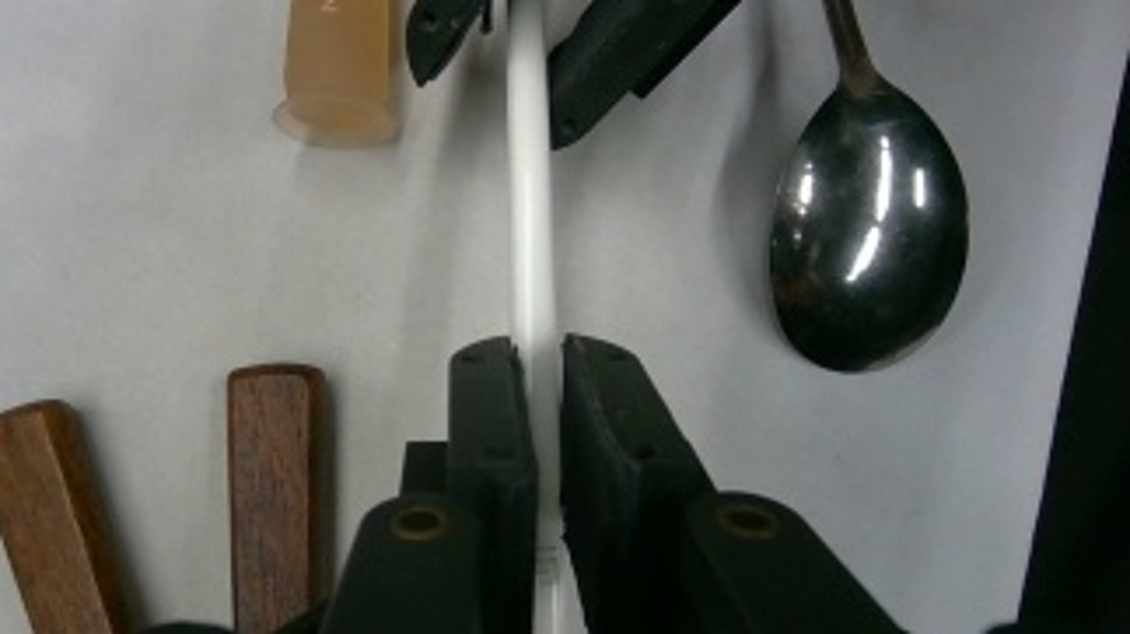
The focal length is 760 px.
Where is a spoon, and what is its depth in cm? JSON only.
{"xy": [869, 232], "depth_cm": 13.1}
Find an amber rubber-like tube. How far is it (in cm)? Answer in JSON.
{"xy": [334, 110], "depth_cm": 13.2}
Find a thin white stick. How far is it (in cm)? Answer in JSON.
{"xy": [533, 295], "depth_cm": 10.2}
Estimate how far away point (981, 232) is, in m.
0.146
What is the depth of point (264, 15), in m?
0.145
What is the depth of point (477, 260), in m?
0.142
